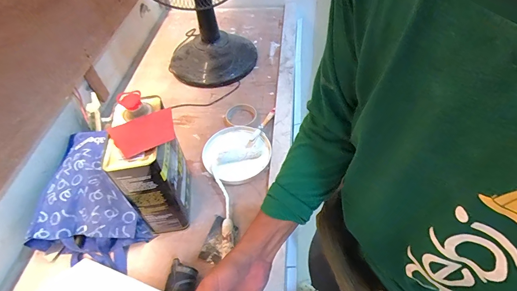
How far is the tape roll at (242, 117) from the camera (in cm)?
86.9
